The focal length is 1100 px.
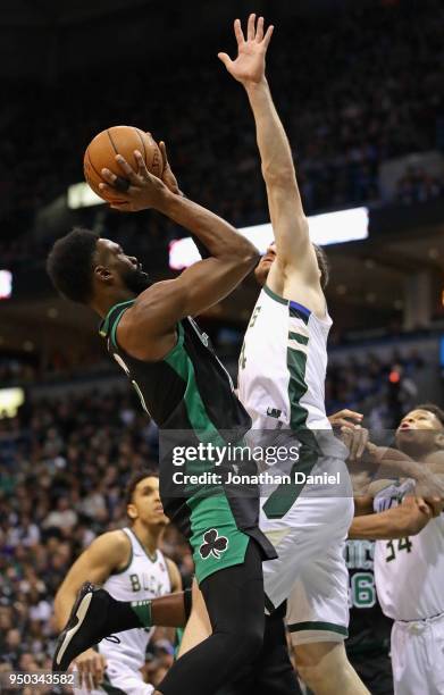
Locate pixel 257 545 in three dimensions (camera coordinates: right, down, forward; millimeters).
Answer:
(133, 748, 4133)

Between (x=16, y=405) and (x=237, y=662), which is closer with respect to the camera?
(x=237, y=662)

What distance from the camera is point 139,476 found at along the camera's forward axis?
7.19 meters

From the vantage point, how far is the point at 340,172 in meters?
22.7

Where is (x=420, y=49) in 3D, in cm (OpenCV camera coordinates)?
(459, -689, 2531)

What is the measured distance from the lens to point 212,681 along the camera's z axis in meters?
3.84

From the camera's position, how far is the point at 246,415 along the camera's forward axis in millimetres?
4461

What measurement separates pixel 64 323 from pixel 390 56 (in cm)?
1112

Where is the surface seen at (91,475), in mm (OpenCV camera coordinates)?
(-2297, 2247, 19266)

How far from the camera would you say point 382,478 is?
17.7 feet

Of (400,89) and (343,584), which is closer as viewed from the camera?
(343,584)

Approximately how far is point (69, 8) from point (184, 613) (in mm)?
29284

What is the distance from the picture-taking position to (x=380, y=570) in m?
6.08

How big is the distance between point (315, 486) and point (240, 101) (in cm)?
2439

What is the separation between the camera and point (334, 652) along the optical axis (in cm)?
476

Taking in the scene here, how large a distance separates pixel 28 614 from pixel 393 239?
11744mm

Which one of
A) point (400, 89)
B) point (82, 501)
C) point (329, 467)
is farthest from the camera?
point (400, 89)

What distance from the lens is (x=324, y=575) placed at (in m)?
4.75

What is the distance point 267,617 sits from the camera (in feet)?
15.6

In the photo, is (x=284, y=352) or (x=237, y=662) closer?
(x=237, y=662)

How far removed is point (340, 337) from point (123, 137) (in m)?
18.0

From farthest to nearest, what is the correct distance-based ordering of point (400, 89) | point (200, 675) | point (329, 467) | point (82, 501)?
point (400, 89), point (82, 501), point (329, 467), point (200, 675)

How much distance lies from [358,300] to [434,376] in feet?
25.6
